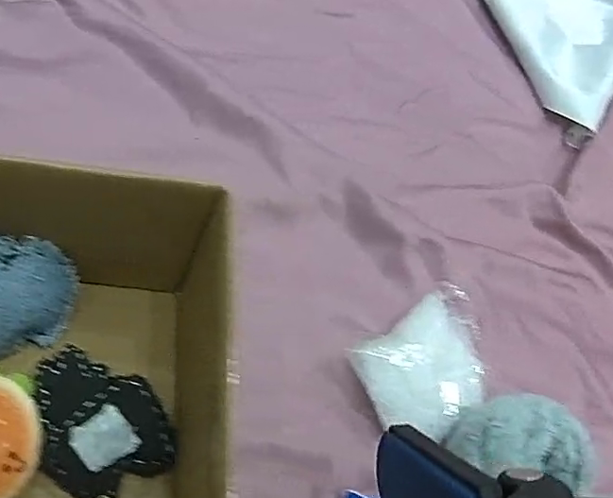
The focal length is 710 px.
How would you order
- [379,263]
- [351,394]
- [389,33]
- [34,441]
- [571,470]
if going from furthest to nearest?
[389,33] → [379,263] → [351,394] → [571,470] → [34,441]

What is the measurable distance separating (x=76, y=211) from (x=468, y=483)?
20.7cm

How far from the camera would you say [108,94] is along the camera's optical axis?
38.0cm

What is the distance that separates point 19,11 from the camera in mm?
393

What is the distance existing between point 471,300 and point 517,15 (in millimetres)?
273

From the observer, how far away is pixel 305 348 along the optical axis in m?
0.347

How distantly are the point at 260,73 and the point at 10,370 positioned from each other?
0.240 m

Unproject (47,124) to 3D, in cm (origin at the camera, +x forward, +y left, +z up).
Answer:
(35.6, 13.7, 6.8)

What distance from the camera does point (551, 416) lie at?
1.009 feet

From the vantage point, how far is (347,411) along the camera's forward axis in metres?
0.338

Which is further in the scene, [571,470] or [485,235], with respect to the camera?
[485,235]

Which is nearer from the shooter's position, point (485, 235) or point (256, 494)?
point (256, 494)

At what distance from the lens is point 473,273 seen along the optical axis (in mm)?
403

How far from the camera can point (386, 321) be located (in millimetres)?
369

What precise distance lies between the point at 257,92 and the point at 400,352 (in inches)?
7.20

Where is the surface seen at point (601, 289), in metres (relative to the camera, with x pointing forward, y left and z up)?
(0.443, -0.200, -0.026)

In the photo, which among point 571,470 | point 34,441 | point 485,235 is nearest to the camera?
point 34,441

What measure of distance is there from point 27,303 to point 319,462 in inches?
6.01

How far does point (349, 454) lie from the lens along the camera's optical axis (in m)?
0.328

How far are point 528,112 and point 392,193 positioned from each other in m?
0.165

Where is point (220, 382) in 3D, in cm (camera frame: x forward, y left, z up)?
(23.7, 2.9, -4.6)

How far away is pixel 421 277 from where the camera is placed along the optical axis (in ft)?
1.260

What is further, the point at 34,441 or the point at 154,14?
the point at 154,14
